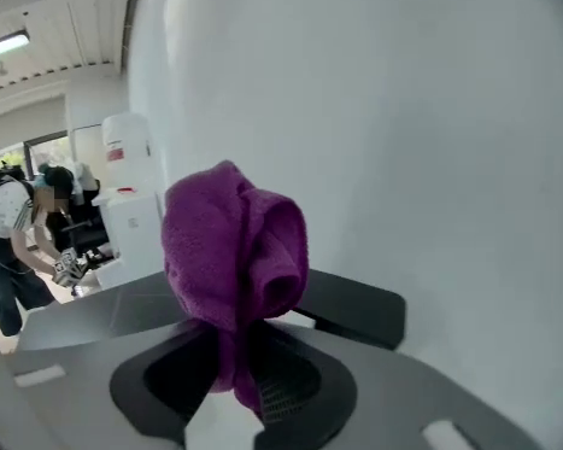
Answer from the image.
### camera to pixel column 293, row 148 distance pls
around 0.185 meters

### What's the distance between pixel column 293, row 148 and pixel column 350, row 220?
around 0.091 meters

### What is the range offset of pixel column 316, row 130 behind pixel column 402, row 121?
around 0.049 meters

### How far is pixel column 154, row 233 from where the picture was taken?
around 1.018 meters

### In terms of distance to the camera, which is greater: pixel column 396, row 112 or pixel column 318, row 87?
pixel column 318, row 87

### Estimate the distance between the camera and pixel column 350, row 220.
around 0.162 meters

### Could you tell me how far apart pixel column 318, row 87 and pixel column 316, row 130 really are?
around 0.040 meters

### So how far is pixel column 396, row 112 from pixel column 402, row 121?
around 0.007 meters

